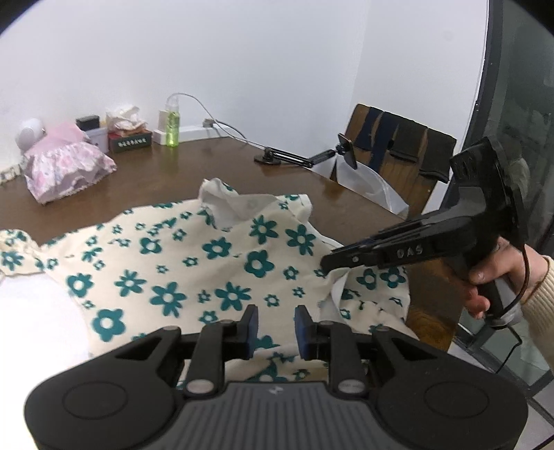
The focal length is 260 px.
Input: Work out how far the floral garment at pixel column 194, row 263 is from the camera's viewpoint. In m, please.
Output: 0.235 metres.
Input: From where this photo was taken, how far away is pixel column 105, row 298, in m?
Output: 0.178 metres.
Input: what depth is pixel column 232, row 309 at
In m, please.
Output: 0.207 metres.
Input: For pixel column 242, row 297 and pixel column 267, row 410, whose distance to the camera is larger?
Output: Pixel column 242, row 297.
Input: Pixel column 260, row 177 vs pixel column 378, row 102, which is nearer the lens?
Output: Pixel column 260, row 177.
